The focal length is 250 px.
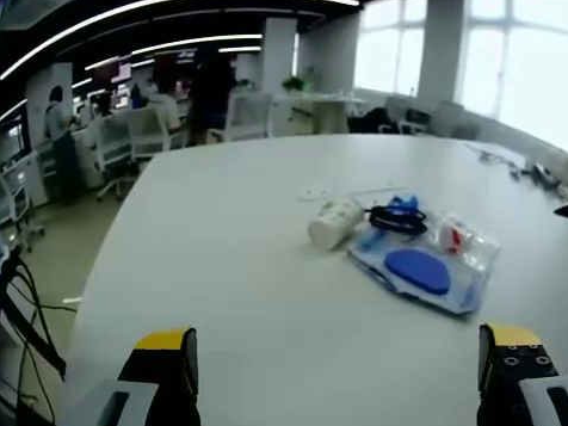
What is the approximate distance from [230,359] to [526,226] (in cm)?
72.5

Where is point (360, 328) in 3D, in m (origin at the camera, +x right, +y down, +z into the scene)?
(0.087, 0.137, 0.266)

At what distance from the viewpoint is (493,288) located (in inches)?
11.27

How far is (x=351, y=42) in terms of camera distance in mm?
3969

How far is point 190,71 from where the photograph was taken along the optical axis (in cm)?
277.3

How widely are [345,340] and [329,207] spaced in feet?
0.711

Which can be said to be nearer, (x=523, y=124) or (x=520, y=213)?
(x=520, y=213)

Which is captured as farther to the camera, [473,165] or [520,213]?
[473,165]

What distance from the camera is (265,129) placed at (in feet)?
7.304

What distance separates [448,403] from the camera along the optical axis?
0.161 metres

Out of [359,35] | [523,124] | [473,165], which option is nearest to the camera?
[473,165]

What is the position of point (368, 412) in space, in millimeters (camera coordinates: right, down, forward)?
(70, 189, 175)

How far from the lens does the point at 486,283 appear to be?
297mm

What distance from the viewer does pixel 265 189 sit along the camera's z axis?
24.03 inches

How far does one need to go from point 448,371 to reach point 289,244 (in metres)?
0.305

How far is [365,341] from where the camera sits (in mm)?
250

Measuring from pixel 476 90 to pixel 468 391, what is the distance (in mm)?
2939

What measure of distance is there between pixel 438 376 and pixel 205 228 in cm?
43.8

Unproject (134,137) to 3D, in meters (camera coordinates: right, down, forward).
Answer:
(-1.624, -0.789, 2.276)

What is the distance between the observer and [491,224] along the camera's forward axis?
0.446 m

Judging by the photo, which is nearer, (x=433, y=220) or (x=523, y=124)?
(x=433, y=220)

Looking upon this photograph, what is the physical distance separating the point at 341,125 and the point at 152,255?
3270mm

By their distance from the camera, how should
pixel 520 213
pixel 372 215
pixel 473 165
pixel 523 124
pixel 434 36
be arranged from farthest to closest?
pixel 434 36
pixel 523 124
pixel 473 165
pixel 520 213
pixel 372 215
